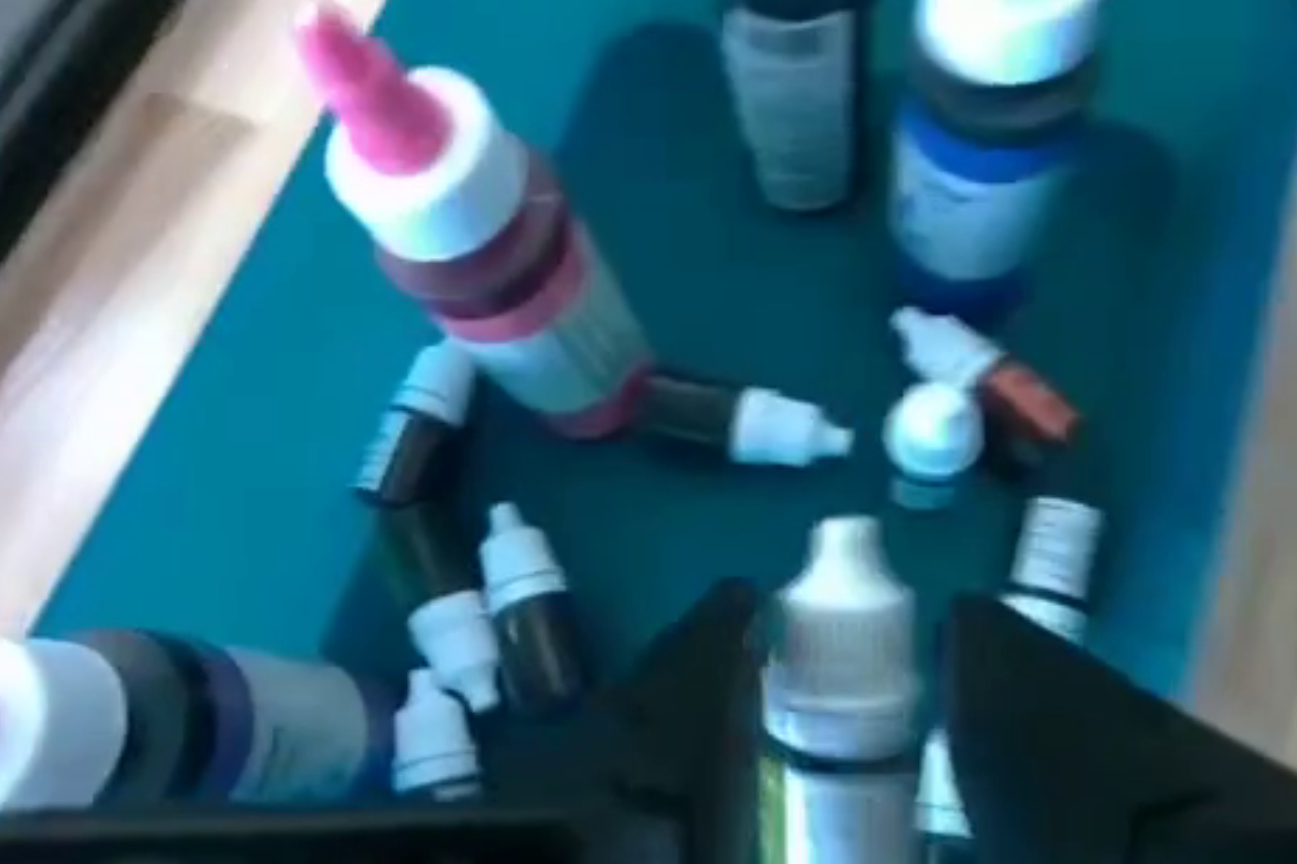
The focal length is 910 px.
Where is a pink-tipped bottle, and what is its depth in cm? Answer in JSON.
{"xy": [445, 187], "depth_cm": 16.2}
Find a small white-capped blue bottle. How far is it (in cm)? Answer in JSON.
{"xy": [988, 125], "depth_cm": 17.3}
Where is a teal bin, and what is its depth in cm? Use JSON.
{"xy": [226, 555], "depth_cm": 24.7}
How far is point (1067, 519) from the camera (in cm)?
20.9
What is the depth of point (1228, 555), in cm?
22.9
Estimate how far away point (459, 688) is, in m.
0.220
